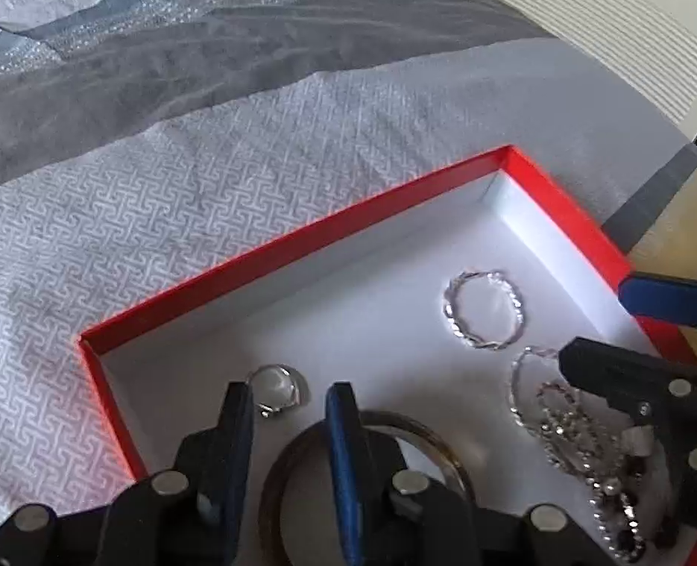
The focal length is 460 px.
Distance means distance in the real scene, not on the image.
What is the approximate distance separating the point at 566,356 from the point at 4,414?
0.20 m

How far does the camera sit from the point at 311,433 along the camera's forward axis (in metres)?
0.15

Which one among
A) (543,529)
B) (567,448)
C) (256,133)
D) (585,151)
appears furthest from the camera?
(585,151)

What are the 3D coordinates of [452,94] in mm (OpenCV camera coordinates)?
(73, -125, 285)

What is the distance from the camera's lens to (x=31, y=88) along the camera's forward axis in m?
0.24

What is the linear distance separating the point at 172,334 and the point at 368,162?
13.5 cm

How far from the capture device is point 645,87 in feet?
2.83

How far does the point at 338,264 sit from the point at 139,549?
135 millimetres

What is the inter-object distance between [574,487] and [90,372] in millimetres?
183

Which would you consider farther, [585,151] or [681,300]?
[585,151]

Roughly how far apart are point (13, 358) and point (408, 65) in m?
0.30

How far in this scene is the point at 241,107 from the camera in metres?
0.24

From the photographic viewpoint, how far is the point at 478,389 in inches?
6.93

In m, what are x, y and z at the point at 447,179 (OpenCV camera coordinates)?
(0.043, -0.044, 0.189)

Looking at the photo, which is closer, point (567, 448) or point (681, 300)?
point (681, 300)

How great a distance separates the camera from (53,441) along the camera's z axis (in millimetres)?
130

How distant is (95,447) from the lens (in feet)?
0.43

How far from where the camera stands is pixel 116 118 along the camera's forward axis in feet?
0.73

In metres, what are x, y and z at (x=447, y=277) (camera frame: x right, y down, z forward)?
(0.044, -0.003, 0.202)

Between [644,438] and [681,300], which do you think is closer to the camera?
[681,300]

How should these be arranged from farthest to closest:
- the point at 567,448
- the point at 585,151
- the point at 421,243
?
the point at 585,151
the point at 421,243
the point at 567,448

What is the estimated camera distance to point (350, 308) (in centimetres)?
18.4

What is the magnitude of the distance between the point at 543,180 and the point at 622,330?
0.08 metres
